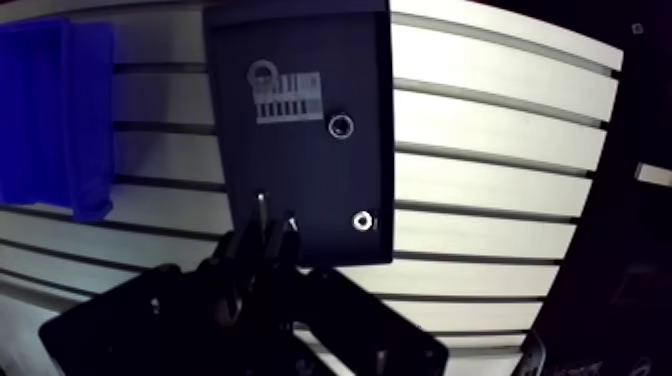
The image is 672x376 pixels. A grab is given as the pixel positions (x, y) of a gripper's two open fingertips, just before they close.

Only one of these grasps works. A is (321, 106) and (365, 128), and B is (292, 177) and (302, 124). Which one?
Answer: A

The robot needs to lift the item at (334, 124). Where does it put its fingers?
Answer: [[315, 127], [367, 118]]

